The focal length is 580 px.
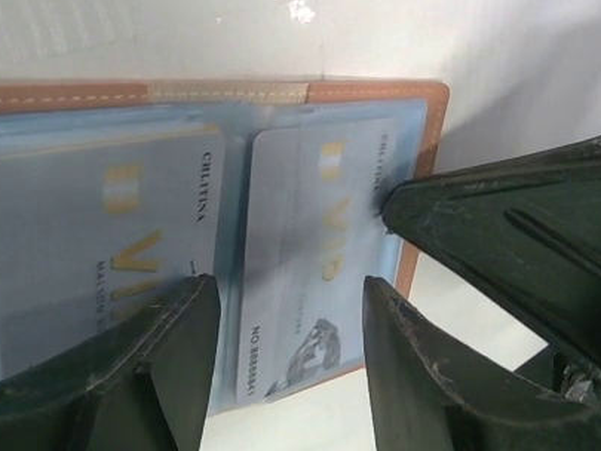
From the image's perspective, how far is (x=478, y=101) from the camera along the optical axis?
0.20 meters

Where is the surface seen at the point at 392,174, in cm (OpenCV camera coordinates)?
(2.9, -1.6, 18.1)

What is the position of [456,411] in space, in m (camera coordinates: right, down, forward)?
(0.017, 0.020, 0.063)

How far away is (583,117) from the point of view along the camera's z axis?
0.788 feet

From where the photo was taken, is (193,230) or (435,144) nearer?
(193,230)

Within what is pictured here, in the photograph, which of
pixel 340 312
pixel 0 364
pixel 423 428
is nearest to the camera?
pixel 423 428

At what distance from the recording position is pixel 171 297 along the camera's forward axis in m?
0.12

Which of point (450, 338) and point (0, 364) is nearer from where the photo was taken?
point (450, 338)

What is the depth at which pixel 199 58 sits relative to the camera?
132mm

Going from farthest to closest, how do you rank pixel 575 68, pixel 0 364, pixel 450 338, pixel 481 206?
pixel 575 68
pixel 481 206
pixel 0 364
pixel 450 338

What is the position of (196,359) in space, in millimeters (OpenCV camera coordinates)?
(-22, 28, 121)

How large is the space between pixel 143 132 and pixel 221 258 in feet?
0.14

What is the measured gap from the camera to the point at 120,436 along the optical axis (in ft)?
0.25

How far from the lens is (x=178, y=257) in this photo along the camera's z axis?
0.14m

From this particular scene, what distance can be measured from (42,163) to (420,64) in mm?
111

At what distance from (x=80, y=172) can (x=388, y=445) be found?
8.0 centimetres

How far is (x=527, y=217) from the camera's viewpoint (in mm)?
162

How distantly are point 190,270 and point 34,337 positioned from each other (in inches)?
1.53

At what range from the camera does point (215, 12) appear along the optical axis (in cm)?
12.9

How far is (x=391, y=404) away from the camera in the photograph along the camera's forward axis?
89 mm

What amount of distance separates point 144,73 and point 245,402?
105 millimetres

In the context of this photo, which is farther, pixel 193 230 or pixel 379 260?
pixel 379 260

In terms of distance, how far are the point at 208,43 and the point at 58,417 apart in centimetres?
9.4
